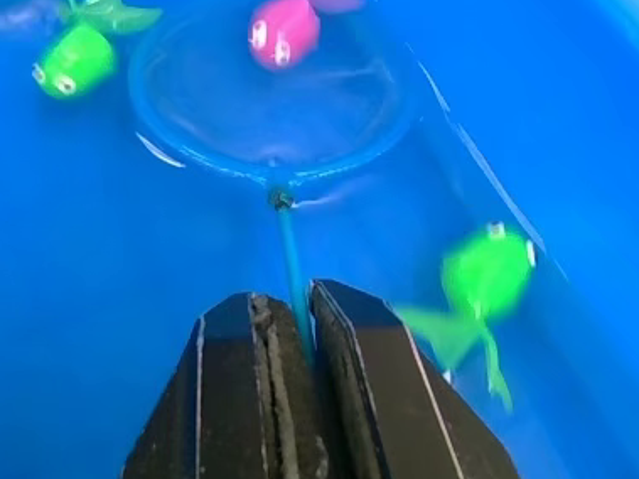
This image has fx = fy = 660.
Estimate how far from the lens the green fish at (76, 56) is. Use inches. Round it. roughly 6in
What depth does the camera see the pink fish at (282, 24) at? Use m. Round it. roughly 0.17m
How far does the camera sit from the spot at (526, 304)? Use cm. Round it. roughly 16cm
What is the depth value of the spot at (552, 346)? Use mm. roughly 152mm
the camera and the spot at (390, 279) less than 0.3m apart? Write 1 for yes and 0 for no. 1
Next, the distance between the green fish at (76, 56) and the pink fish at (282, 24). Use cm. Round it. roughly 5cm
